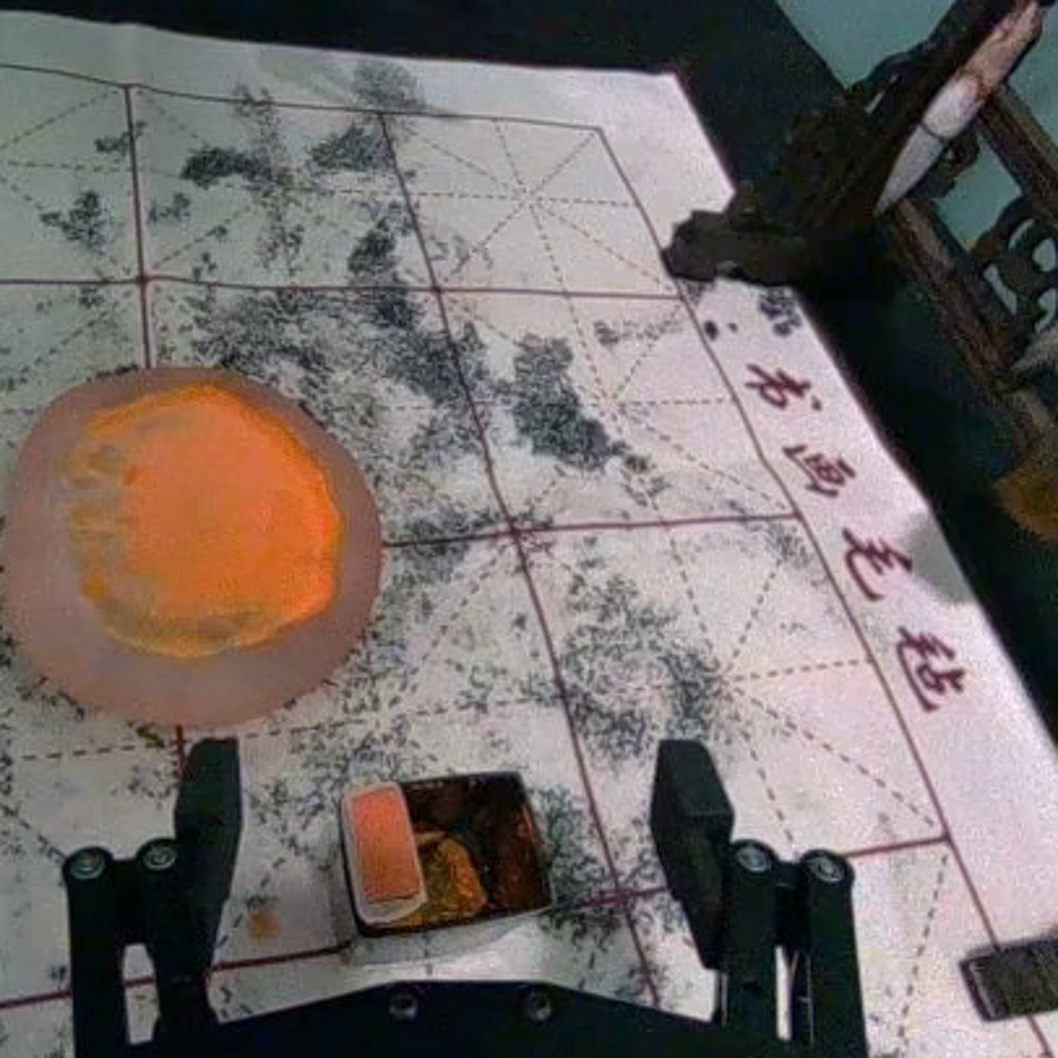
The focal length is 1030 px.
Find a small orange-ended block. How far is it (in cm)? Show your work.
Position in the image: (381, 819)
Opposite edges: (375, 789), (394, 899)
Apparent span = √((394 - 375)² + (899 - 789)²) = 112 px
True span ≈ 1.7 cm
Depth = focal length · true span / apparent span = 1030 · 1.7 / 112 = 15.6 cm
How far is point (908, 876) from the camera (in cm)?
26.0
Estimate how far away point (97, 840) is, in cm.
22.3
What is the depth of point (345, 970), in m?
0.221
